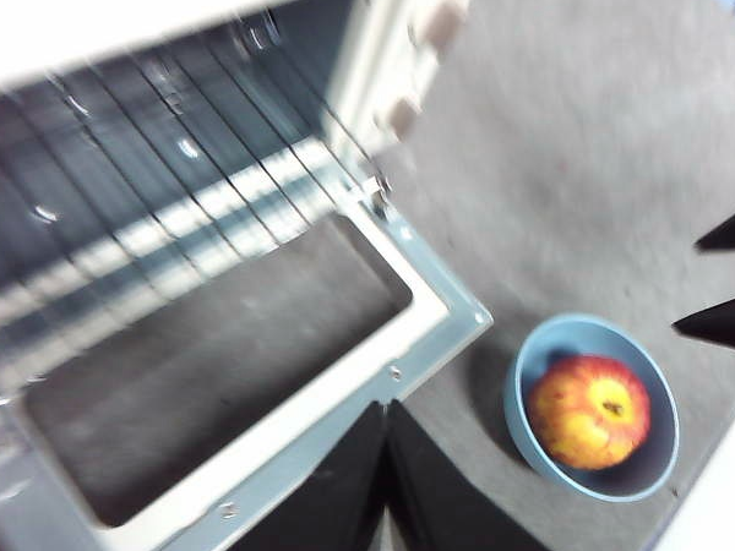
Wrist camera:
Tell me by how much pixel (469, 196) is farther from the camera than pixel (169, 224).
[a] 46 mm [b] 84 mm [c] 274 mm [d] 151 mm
d
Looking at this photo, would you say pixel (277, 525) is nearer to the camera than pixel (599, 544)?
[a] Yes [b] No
a
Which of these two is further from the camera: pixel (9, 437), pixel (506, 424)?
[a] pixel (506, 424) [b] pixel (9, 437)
a
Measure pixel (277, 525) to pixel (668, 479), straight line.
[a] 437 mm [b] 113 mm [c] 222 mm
a
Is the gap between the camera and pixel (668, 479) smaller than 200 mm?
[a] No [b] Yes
a
